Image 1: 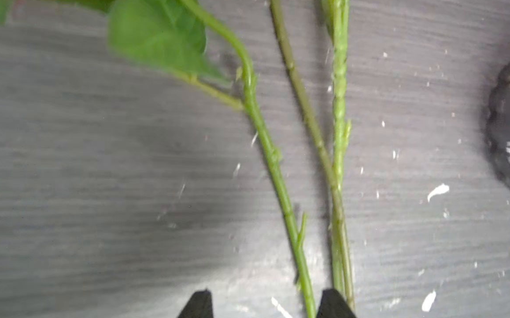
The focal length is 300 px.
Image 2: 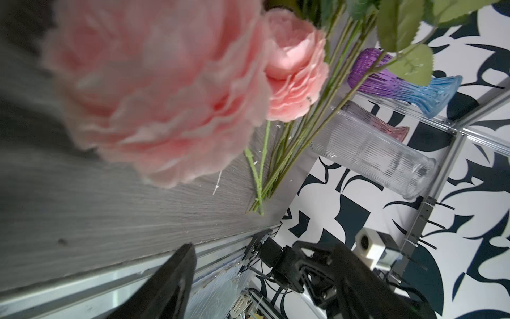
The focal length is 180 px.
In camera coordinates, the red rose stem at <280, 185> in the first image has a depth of 13.9 cm.
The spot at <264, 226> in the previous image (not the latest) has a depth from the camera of 14.3 cm.
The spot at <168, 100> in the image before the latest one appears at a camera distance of 12.5 cm.
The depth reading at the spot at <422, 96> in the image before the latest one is 16.0 cm.
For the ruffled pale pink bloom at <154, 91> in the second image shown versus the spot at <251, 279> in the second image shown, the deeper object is the spot at <251, 279> in the second image shown.
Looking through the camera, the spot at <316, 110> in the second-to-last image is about 14.4 cm away.
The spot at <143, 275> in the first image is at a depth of 13.1 cm.
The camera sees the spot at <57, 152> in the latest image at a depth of 7.5 cm.
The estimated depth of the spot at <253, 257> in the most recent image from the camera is 54.3 cm.
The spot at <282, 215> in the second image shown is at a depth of 72.3 cm.
